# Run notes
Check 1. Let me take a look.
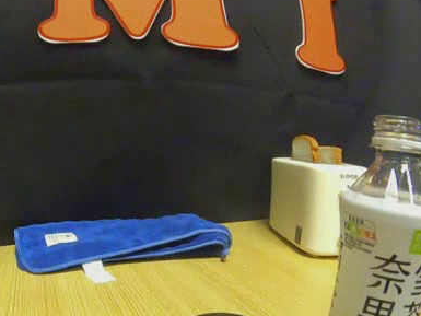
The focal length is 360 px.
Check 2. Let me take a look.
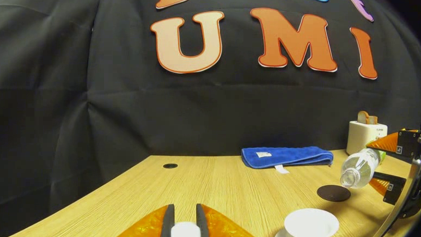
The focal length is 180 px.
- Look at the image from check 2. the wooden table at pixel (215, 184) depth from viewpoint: 477 millimetres
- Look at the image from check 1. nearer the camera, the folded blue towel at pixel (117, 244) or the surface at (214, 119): the folded blue towel at pixel (117, 244)
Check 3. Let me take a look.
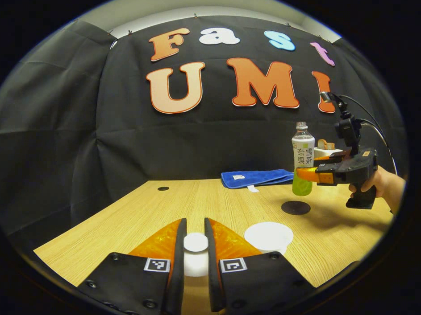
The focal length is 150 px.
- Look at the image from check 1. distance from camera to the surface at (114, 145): 612 millimetres
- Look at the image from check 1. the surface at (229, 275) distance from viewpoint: 486 millimetres
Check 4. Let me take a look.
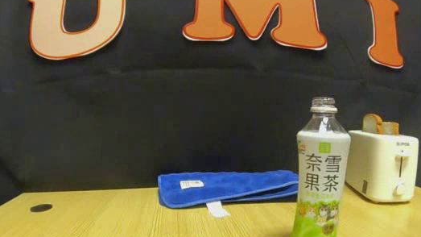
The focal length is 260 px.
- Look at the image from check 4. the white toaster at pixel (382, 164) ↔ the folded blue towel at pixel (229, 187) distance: 358 millimetres
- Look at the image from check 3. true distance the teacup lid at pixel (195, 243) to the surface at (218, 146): 642 millimetres
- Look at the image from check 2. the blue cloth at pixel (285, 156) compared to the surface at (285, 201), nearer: the surface at (285, 201)
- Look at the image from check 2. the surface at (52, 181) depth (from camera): 378 millimetres
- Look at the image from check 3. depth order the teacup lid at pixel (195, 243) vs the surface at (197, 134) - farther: the surface at (197, 134)
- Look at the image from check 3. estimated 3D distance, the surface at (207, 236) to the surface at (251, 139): 652 millimetres
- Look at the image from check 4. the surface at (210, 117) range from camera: 629 millimetres
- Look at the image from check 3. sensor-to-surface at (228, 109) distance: 666 millimetres
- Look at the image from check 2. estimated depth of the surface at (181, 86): 718 millimetres
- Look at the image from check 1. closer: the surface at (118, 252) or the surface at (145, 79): the surface at (118, 252)
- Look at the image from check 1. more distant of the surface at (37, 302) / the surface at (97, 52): the surface at (97, 52)
